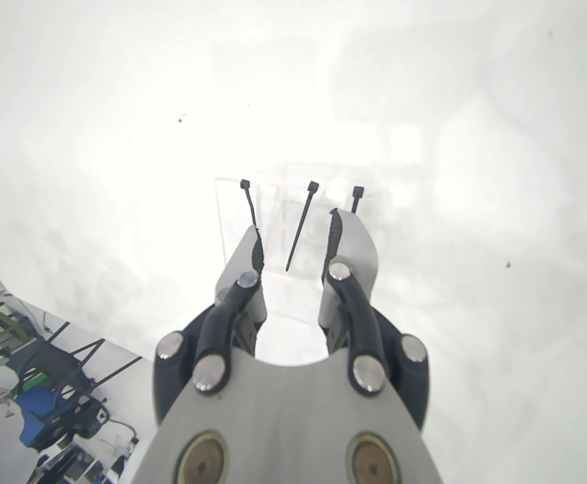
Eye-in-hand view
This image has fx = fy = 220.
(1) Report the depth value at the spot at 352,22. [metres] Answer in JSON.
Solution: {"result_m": 0.105}
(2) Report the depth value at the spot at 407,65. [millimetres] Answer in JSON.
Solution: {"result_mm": 105}
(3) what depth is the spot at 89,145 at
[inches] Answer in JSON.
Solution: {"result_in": 7.8}
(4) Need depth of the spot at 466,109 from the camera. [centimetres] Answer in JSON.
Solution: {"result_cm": 10.5}
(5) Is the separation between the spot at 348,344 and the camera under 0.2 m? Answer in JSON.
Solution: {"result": true}
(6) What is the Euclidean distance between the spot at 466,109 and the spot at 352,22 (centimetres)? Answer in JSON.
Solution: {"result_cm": 7.3}
